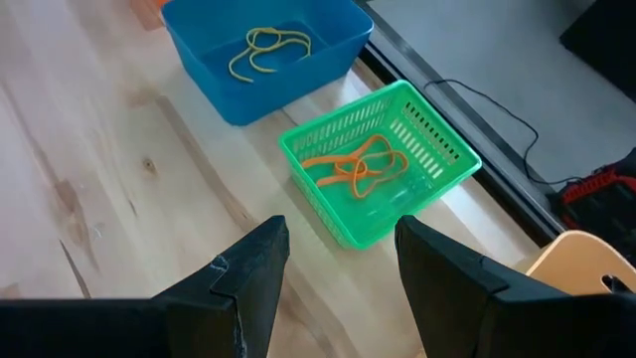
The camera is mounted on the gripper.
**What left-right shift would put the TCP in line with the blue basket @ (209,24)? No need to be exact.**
13 cm left

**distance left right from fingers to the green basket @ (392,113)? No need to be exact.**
7 cm right

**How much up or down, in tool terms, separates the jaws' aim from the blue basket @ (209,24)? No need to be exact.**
9 cm up

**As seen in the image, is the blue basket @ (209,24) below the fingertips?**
no

